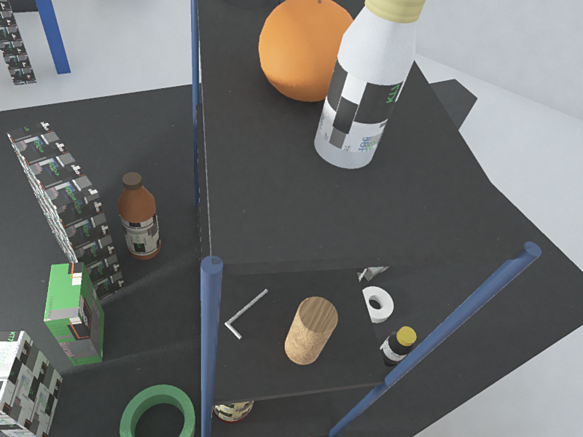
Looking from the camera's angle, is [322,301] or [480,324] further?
[480,324]

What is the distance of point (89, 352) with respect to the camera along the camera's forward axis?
64.5cm

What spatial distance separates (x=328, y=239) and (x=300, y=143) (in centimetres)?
8.3

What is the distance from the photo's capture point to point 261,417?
65.9 cm

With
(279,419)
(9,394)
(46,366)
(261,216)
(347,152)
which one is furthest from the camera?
(279,419)

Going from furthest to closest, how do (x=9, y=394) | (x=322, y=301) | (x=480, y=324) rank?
1. (x=480, y=324)
2. (x=9, y=394)
3. (x=322, y=301)

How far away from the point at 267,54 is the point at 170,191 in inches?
27.65

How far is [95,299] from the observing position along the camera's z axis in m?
0.670

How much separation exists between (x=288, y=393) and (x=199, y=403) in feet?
0.975

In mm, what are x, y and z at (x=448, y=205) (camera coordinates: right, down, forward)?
(105, -9, 274)

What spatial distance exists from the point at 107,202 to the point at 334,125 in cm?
75.8

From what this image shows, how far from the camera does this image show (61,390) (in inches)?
25.43

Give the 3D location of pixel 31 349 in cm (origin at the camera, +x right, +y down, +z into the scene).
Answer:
(-34.0, 17.2, 53.7)

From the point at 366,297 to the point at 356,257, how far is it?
0.617m

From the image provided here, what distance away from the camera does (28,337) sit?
0.524 m

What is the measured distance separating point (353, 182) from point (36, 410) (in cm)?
56.2

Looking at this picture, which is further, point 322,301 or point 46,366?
point 46,366

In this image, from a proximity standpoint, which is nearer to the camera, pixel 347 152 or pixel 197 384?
pixel 347 152

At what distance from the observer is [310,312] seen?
15.95 inches

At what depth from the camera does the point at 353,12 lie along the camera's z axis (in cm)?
43.9

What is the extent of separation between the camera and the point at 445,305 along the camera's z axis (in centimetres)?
86.7

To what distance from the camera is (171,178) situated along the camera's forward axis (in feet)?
3.158

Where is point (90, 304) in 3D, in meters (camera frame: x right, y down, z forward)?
(-0.307, 0.131, 0.626)
